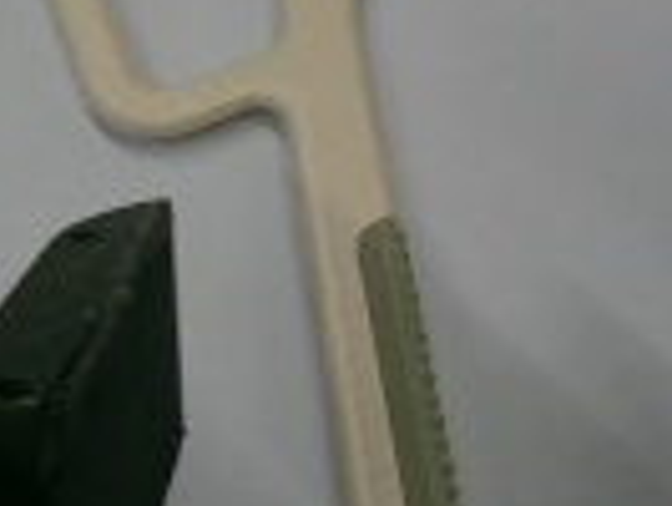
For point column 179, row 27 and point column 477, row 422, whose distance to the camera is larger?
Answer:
My answer is point column 179, row 27.
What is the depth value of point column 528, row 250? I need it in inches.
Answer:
That's 5.2in.
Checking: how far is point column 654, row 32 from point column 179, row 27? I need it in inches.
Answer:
I get 2.5in.
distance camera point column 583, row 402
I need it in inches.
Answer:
Roughly 4.9in.
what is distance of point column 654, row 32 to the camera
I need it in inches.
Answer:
It's about 5.7in away.
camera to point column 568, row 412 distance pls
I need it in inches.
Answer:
The depth is 4.8in.
